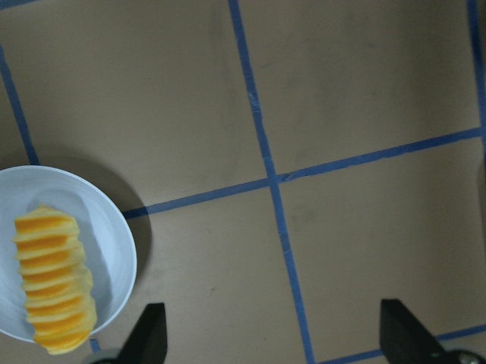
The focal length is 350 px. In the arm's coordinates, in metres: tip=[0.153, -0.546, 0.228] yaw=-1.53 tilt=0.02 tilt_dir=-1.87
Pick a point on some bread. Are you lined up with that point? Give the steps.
Bread: pixel (53, 277)
Where the gripper would land: (252, 210)
Gap right in the image ~ -0.199 m
Gap up in the image ~ -0.053 m
Image right, in the arm's axes = (cos(yaw), sin(yaw)) = (cos(-1.53), sin(-1.53)) = (0.041, -0.999)
Image up, in the arm's axes = (-sin(yaw), cos(yaw)) = (0.999, 0.041)
Move = gap right * image right + gap up * image up = -0.199 * (0.041, -0.999) + (-0.053) * (0.999, 0.041) = (-0.061, 0.197) m
Goal = tip + move = (0.153, -0.546) + (-0.061, 0.197) = (0.092, -0.349) m
Distance to move = sqrt((-0.061)**2 + 0.197**2) = 0.206 m
Lined up (within 0.02 m)? 0.206 >= 0.02, so no
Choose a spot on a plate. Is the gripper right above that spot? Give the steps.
Plate: pixel (110, 227)
Where the gripper would land: (252, 210)
Gap right in the image ~ -0.157 m
Gap up in the image ~ -0.016 m
Image right, in the arm's axes = (cos(yaw), sin(yaw)) = (cos(-1.53), sin(-1.53)) = (0.041, -0.999)
Image up, in the arm's axes = (-sin(yaw), cos(yaw)) = (0.999, 0.041)
Move = gap right * image right + gap up * image up = -0.157 * (0.041, -0.999) + (-0.016) * (0.999, 0.041) = (-0.022, 0.156) m
Goal = tip + move = (0.153, -0.546) + (-0.022, 0.156) = (0.131, -0.390) m
Distance to move = sqrt((-0.022)**2 + 0.156**2) = 0.158 m
Lined up (within 0.02 m)? 0.158 >= 0.02, so no
